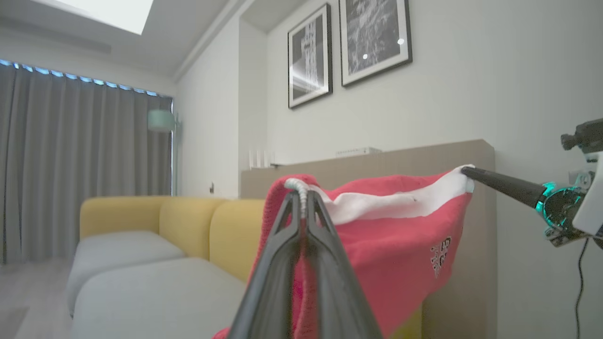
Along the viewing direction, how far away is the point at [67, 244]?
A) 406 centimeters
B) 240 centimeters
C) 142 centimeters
B
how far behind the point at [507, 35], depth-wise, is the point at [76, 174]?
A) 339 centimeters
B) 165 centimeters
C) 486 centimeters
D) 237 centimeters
B
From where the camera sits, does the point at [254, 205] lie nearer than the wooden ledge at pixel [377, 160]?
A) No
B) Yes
A
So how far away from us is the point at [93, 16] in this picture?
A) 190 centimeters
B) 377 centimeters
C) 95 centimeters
A
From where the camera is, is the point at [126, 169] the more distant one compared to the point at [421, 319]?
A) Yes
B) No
A
